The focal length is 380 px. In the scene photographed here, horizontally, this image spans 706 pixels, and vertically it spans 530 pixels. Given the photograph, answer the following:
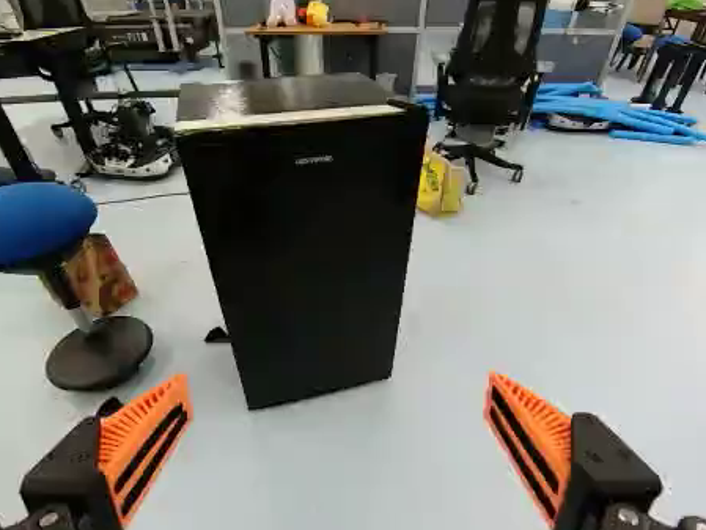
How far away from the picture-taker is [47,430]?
0.970m

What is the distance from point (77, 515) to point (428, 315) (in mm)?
1358

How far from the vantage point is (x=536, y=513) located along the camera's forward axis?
0.845 meters

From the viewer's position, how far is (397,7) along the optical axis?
10.269 feet

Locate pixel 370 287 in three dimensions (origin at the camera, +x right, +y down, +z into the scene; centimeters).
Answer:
(4.1, 5.7, 91.5)

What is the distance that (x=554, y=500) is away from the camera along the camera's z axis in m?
0.119

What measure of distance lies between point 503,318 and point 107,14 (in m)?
5.875

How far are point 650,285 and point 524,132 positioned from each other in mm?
1993

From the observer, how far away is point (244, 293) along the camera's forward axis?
808mm

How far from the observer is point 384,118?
2.325 ft

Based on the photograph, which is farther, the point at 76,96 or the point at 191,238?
the point at 76,96

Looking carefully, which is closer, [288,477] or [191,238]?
[288,477]

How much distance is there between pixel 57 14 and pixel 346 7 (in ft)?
6.402

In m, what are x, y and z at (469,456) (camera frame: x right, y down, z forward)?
(0.305, 0.505, 0.954)

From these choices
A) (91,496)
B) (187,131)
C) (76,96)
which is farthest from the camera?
(76,96)

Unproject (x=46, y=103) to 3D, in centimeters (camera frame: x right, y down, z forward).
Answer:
(-313.8, -165.1, 381.5)

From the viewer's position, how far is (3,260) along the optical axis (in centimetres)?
76.0

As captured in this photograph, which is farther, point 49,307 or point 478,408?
point 49,307

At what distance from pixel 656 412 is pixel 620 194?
1601mm

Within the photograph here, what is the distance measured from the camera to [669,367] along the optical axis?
1.231 metres

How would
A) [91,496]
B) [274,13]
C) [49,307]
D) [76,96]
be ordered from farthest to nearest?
[274,13] → [76,96] → [49,307] → [91,496]

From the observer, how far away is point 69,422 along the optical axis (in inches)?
39.32

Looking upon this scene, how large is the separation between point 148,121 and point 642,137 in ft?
11.749
